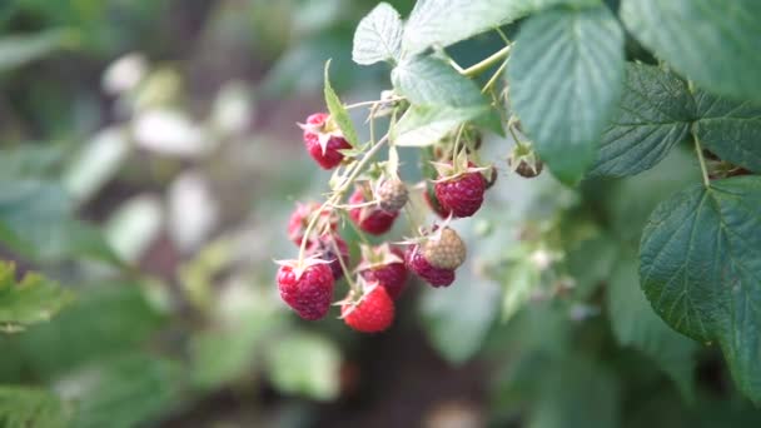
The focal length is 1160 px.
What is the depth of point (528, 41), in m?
0.298
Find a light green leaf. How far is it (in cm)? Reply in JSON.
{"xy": [648, 328], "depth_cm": 43.9}
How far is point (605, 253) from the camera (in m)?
0.479
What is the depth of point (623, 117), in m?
0.344
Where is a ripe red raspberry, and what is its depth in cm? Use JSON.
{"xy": [307, 288], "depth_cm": 35.3}
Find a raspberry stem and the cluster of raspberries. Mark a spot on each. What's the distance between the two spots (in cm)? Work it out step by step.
Raspberry stem: pixel (339, 193), depth ≈ 34.7 cm
Cluster of raspberries: pixel (374, 220), depth ≈ 38.2 cm
Gap in the image plane ≈ 1.3 cm
Depth gap = 38.2 − 34.7 = 3.5 cm
Distance = √(gap in the image plane² + depth gap²) = √(1.3² + 3.5²) = 3.7 cm
